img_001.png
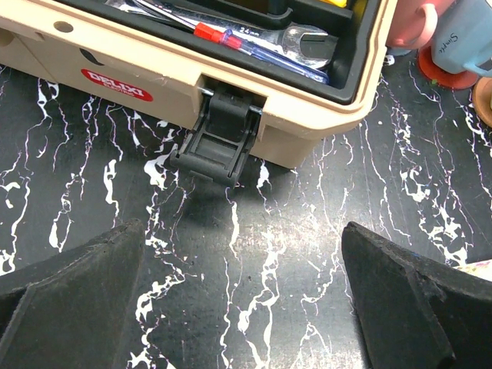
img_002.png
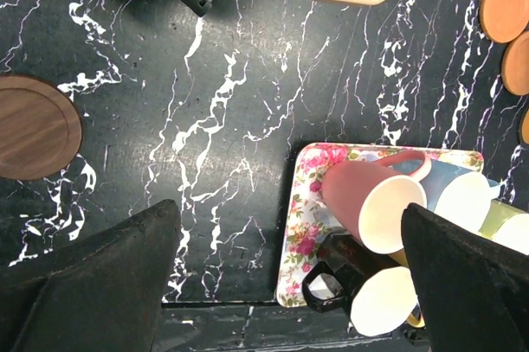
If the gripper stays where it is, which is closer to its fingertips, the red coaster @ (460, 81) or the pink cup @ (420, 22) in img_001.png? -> pink cup
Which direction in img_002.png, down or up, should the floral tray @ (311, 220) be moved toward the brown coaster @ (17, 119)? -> up
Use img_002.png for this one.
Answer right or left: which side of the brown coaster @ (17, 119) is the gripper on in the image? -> right
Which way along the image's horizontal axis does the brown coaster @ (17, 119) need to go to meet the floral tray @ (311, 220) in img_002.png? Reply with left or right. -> right
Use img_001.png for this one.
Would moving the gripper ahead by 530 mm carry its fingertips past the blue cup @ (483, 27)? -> yes
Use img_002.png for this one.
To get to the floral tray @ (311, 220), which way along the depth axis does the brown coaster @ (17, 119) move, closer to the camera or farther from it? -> farther
